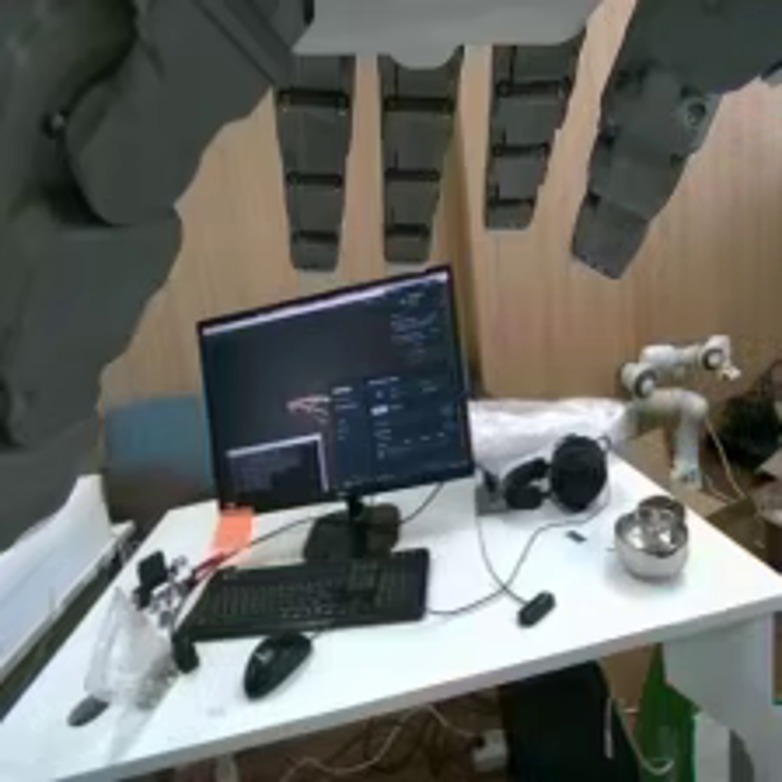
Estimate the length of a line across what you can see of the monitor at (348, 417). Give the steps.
Actual span ≈ 53.9 cm
Opposite edges: (210, 436), (466, 402)
Span in the image = √((466 - 210)² + (436 - 402)²) = 258 px
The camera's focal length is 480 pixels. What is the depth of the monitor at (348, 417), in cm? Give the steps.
Depth = focal length × actual span / span in the image = 480 × 53.9 / 258 = 100.3 cm
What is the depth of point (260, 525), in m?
1.16
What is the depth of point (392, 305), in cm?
97.1
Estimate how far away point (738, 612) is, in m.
0.67
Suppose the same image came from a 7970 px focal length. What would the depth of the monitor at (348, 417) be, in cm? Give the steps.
Depth = focal length × actual span / span in the image = 7970 × 53.9 / 258 = 1665.1 cm
